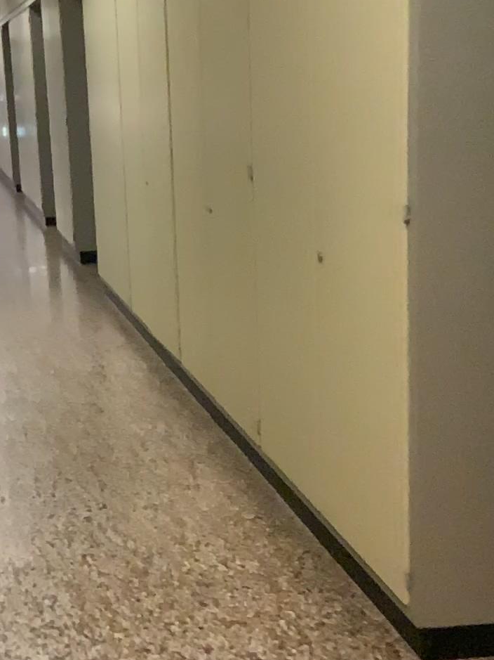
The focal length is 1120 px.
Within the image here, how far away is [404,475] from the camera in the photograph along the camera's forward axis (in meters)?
2.79

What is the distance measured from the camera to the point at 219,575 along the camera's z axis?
3.44m

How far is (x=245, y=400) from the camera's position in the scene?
13.8 feet

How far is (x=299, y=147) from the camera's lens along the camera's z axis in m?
3.35

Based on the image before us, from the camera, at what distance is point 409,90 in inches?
101

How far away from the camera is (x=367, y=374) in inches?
117

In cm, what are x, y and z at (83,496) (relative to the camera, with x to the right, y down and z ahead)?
(-60, 60, 407)

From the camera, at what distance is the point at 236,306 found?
166 inches

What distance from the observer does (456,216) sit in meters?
2.68

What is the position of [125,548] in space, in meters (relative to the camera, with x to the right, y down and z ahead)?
(-0.39, 0.71, 3.63)

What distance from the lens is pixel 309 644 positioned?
9.96ft

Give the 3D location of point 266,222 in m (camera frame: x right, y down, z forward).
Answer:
(0.07, -0.36, 3.73)
